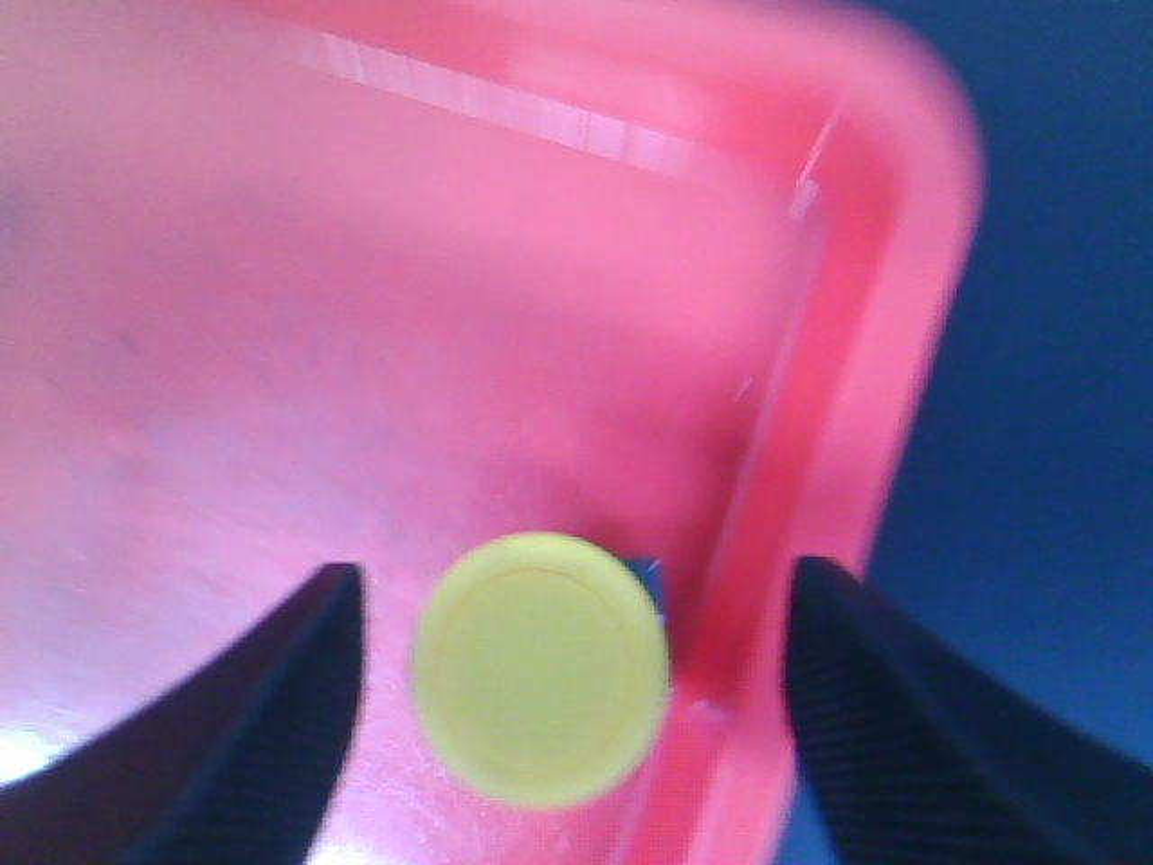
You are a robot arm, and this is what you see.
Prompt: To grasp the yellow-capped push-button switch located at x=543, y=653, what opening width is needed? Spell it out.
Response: Four centimetres

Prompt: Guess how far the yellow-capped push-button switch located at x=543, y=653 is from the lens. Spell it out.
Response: Fourteen centimetres

